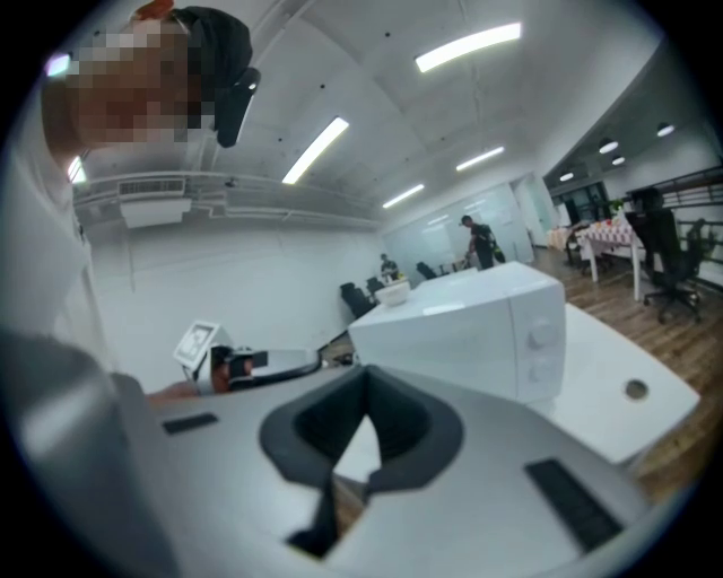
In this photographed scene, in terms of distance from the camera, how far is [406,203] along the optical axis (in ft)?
17.791

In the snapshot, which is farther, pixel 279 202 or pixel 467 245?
pixel 467 245

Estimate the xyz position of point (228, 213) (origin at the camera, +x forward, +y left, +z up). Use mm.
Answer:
(2200, 2225, 1157)

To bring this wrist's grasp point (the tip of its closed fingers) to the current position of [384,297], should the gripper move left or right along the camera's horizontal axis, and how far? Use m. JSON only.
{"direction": "right", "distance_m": 0.058}

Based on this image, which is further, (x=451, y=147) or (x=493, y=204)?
(x=493, y=204)

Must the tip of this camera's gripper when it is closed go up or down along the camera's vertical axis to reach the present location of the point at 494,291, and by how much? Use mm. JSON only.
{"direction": "up", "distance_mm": 41}

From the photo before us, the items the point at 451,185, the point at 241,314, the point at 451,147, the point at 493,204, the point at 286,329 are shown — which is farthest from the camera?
the point at 451,185

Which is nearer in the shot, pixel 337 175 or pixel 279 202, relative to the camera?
pixel 279 202

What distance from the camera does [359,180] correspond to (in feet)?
14.455

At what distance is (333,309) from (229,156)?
3632 millimetres

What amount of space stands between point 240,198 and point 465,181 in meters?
5.746

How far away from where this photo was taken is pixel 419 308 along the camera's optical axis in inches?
14.26

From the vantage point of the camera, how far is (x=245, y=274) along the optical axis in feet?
8.694

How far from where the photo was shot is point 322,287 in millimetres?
3828

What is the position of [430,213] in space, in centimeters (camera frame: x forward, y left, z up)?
(501.7, -207.3, 228.1)

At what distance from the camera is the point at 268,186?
285.2 centimetres

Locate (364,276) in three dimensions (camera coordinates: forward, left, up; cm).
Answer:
(502.7, 5.0, 27.3)

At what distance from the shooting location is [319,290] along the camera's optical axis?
147.01 inches

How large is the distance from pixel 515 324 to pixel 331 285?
3961mm

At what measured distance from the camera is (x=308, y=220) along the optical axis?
12.648ft

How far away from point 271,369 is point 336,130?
2.342m

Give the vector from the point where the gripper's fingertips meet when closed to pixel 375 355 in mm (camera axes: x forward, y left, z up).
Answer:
(323, -32, -132)

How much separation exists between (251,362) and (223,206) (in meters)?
3.089

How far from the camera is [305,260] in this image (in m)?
3.682

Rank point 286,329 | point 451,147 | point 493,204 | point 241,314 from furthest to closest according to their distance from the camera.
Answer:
1. point 493,204
2. point 451,147
3. point 286,329
4. point 241,314

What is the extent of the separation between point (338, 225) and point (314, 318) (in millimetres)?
2832

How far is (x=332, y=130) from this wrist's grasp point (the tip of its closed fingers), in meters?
2.339
